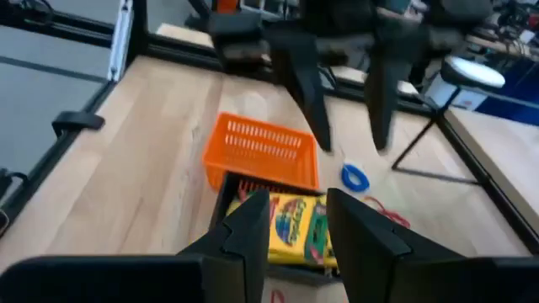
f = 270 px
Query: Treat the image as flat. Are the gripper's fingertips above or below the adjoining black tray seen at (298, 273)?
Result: above
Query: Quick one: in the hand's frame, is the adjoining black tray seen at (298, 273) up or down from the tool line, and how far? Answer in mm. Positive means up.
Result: -153
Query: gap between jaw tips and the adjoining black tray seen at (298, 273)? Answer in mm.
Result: 191
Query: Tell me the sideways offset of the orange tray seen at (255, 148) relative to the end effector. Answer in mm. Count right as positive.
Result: -36
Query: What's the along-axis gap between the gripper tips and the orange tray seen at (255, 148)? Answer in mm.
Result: 320
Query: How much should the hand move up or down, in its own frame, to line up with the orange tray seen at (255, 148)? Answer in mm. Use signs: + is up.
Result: -94
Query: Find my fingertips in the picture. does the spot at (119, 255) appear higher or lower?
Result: lower
